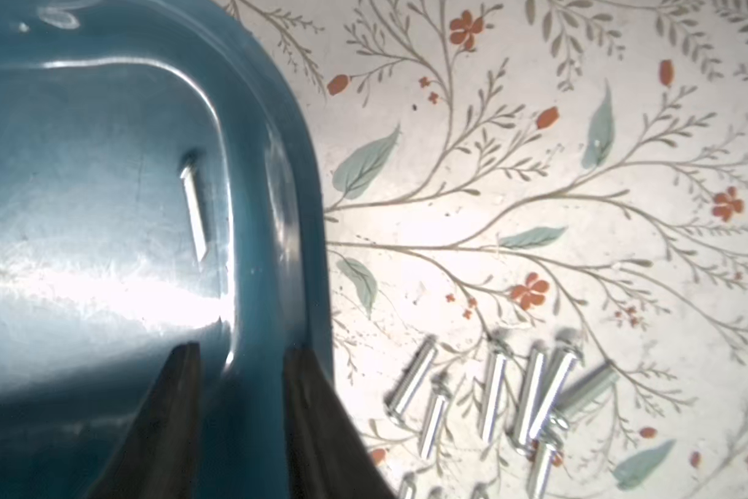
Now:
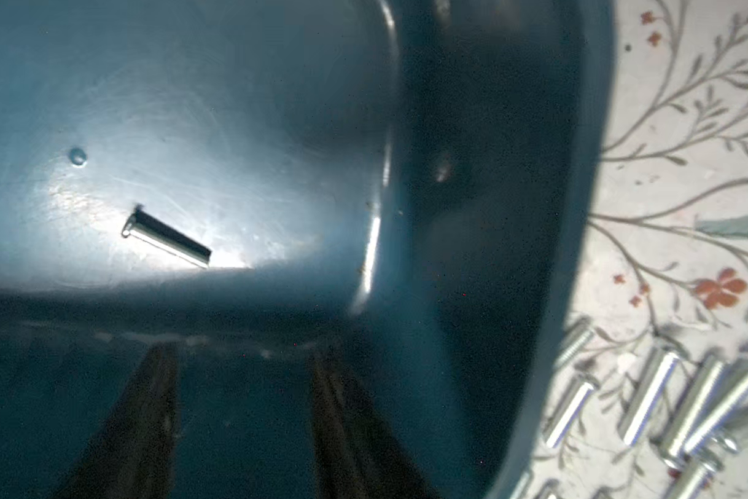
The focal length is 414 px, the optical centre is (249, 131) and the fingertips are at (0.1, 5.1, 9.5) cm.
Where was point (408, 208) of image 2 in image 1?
[258, 268]
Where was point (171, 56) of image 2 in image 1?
[20, 160]
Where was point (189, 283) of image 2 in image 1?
[71, 371]
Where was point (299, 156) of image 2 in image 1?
[157, 234]
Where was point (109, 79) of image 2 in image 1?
out of view
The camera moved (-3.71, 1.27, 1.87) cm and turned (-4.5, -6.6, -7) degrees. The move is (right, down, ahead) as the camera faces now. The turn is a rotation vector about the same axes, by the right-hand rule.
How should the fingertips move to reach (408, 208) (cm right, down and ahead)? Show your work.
In image 1: (258, 268)
Lens distortion: small
Without the rotation = (258, 268) rotated by (4.5, 6.6, 7) degrees = (291, 237)
Parallax in x = 291 - 408 = -117 px
Pixels from centre = 291 - 249 = 42 px
Depth = (focal length * move right - pixels from centre * move ahead) / parallax = (414 * (-3.71) - 42 * 1.87) / (-117) = (-1535.94 - 78.54) / (-117) = -1614.48 / (-117) = 13.8 cm
Right of the camera ~ 5.3 cm
Down from the camera ~ 2.4 cm
From the fingertips = (right, down, depth) - fingertips = (5.3, 2.4, 13.8) - (0.1, 5.1, 9.5) = (5.2, -2.7, 4.3) cm
Between the fingers? no
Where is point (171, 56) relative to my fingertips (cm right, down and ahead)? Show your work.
In image 1: (20, 160)
Lens distortion: small
Without the rotation = (20, 160) rotated by (4.5, 6.6, 7) degrees = (79, 103)
Parallax in x = 79 - 171 = -92 px
Pixels from centre = 79 - 249 = -170 px
Depth = (focal length * move right - pixels from centre * move ahead) / parallax = (414 * (-3.71) - (-170) * 1.87) / (-92) = (-1535.94 - (-317.9)) / (-92) = -1218.04 / (-92) = 13.2 cm
Right of the camera = (x - centre x) * depth / focal length = (171 - 249) * 13.2 / 414 = -2.5 cm
Down from the camera = (y - centre y) * depth / focal length = (56 - 131) * 13.2 / 414 = -2.4 cm
From the fingertips = (right, down, depth) - fingertips = (-2.5, -2.4, 13.2) - (0.1, 5.1, 9.5) = (-2.6, -7.5, 3.7) cm
Between the fingers? no
